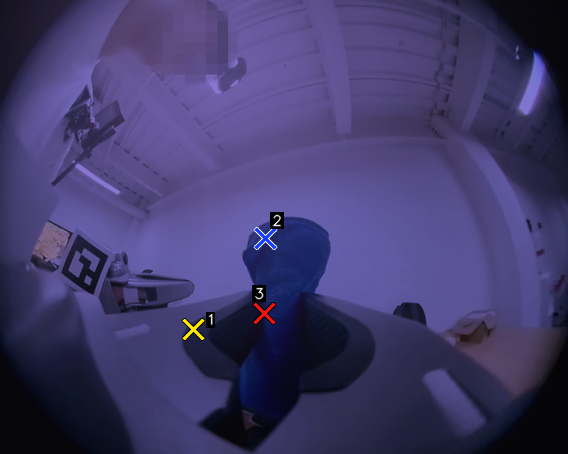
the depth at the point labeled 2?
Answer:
Depth: 9.2 centimeters.
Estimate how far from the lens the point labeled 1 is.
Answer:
It's about 3.5 centimeters away.
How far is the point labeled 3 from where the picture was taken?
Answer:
The camera is 7.4 centimeters from the point labeled 3.
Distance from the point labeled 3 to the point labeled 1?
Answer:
The distance is about 4.7 centimeters.
